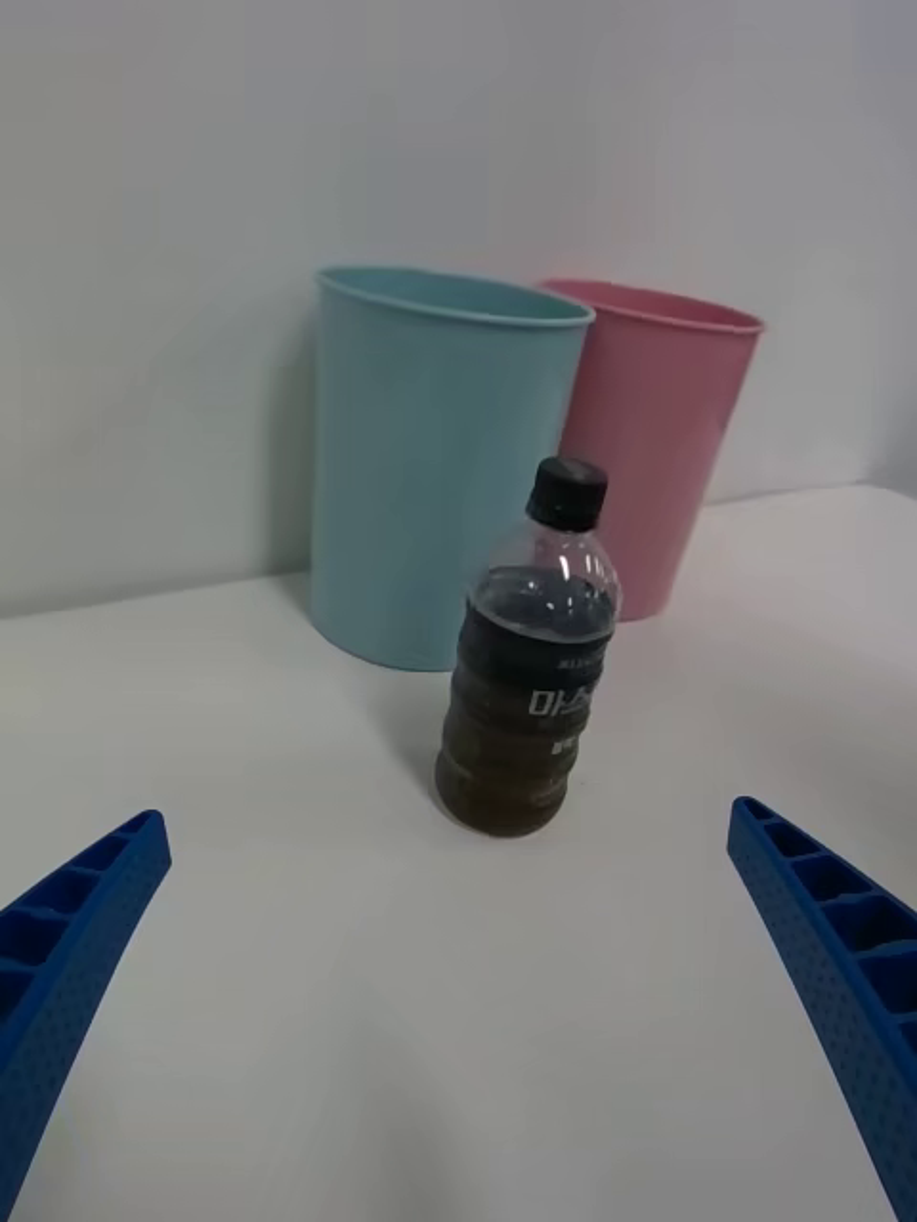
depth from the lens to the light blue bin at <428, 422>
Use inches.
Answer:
approx. 15.8 in
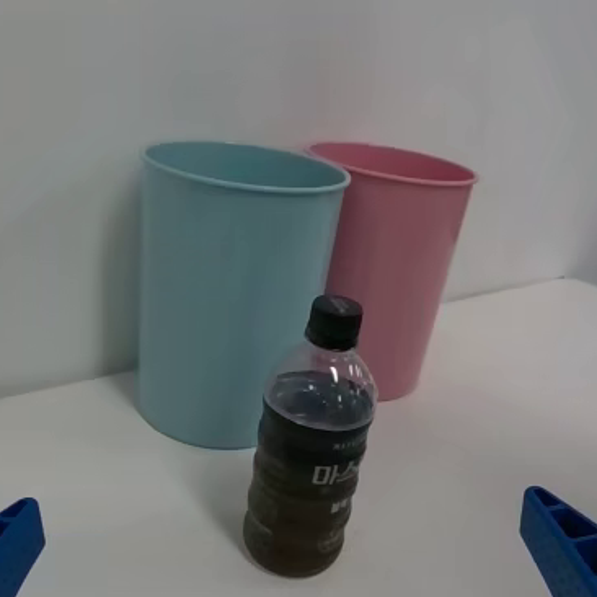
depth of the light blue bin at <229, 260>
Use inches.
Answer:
approx. 18.0 in
